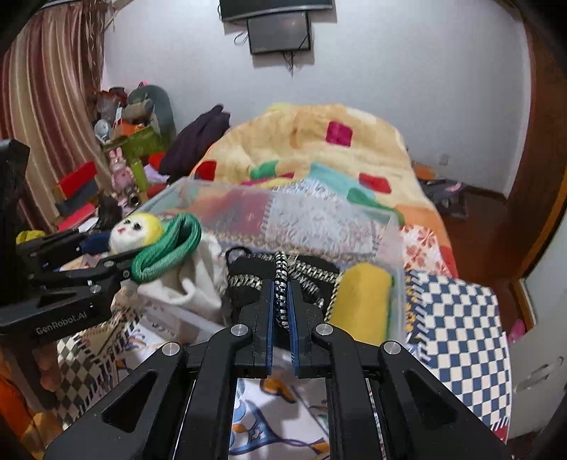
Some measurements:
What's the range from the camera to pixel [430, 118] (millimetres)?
1097 millimetres
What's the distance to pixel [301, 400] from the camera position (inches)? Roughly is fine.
5 inches
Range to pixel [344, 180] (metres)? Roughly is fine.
0.46 metres
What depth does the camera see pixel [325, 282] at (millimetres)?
166 millimetres
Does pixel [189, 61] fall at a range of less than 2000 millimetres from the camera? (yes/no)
yes
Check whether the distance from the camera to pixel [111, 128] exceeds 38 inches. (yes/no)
yes
